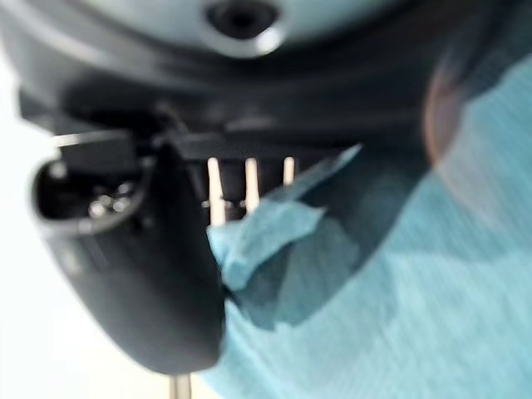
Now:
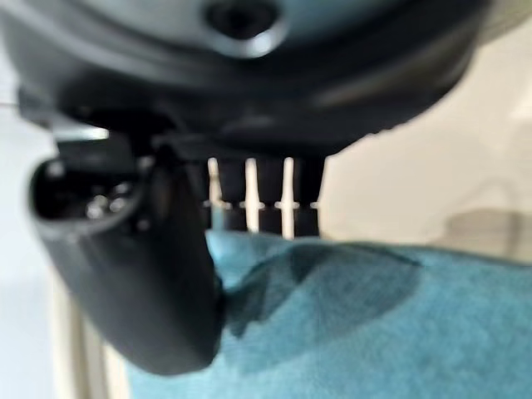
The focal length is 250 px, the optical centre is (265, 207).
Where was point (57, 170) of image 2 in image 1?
on the gripper
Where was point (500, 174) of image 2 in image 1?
out of view
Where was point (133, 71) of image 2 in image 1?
on the gripper
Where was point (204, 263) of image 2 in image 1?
on the gripper
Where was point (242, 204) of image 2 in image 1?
moved
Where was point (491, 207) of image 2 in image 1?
out of view
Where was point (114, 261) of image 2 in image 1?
on the gripper
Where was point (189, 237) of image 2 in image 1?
on the gripper
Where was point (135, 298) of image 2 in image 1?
on the gripper
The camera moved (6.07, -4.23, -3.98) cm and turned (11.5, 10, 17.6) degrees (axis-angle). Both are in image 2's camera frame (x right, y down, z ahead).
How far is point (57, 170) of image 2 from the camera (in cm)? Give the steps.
In image 1: it moves with the camera, so can't triangulate
Depth by eye: about 6.4 cm
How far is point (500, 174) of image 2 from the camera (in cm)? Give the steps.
In image 1: out of view, so can't triangulate
Depth by eye: about 26.0 cm
